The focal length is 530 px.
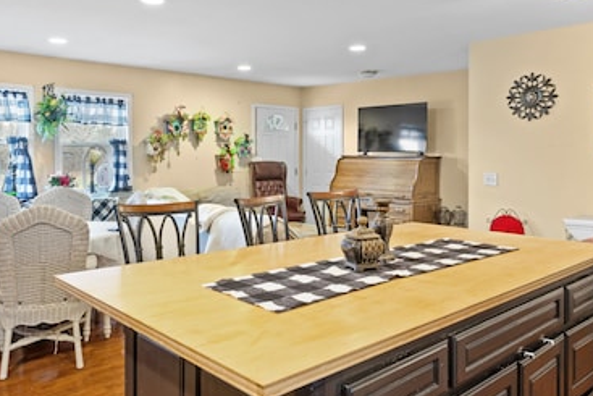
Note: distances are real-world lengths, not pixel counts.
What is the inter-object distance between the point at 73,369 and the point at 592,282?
9.21 feet

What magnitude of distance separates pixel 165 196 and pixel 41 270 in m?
2.49

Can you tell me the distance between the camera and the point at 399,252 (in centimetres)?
220

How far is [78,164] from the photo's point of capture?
5.77 metres

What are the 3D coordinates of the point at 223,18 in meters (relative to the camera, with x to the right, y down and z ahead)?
(-0.59, -1.44, 4.19)

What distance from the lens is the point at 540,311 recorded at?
1.80 meters

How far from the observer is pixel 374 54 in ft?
18.9

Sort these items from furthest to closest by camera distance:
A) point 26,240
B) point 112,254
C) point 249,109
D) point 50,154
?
point 249,109 > point 50,154 > point 112,254 > point 26,240

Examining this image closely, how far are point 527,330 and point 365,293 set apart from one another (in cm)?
57

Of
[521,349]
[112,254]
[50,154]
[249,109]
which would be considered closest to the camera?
[521,349]

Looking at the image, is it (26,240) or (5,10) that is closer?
(26,240)

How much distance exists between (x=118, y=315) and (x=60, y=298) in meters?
2.08

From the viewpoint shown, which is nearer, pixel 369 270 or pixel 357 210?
pixel 369 270

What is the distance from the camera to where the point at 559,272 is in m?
1.87

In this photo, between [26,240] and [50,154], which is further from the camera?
[50,154]

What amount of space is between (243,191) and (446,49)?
331 cm

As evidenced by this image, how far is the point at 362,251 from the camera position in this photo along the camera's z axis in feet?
6.04

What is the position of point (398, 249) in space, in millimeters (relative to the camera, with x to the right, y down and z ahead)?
(425, 219, 2283)

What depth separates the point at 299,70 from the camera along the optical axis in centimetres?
676

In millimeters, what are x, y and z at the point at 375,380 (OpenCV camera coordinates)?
(168, 397, 1166)

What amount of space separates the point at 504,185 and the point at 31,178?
15.4 feet

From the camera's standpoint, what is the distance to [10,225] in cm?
286

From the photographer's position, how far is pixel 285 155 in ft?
27.1
